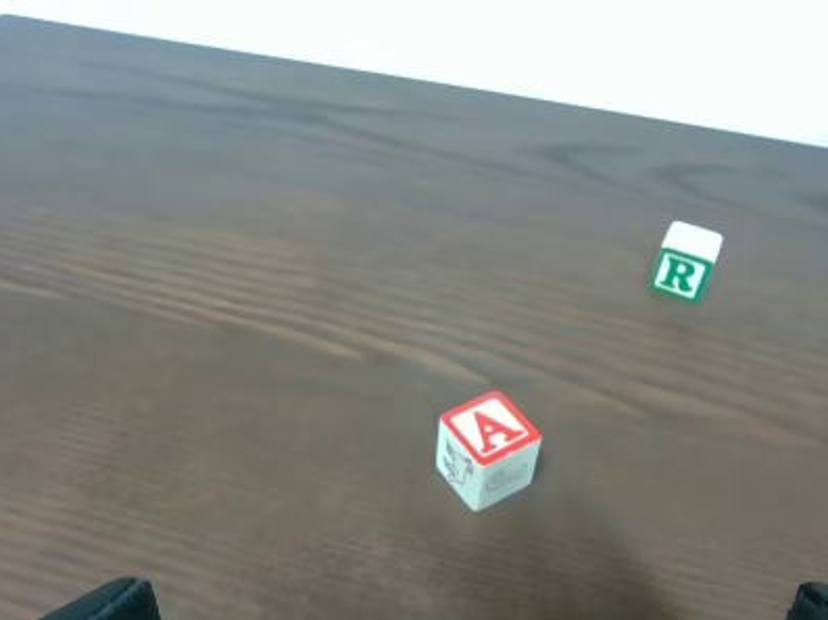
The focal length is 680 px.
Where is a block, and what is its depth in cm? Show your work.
Location: (491, 437)
Endpoints: (452, 410), (520, 487)
Span in the image = √((520 - 452)² + (487 - 410)²) = 103 px
True span ≈ 4.1 cm
Distance = focal length × true span / span in the image = 680 × 4.1 / 103 = 27.1 cm
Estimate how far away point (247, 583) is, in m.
0.242
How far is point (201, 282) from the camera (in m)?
0.363
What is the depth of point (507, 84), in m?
0.591
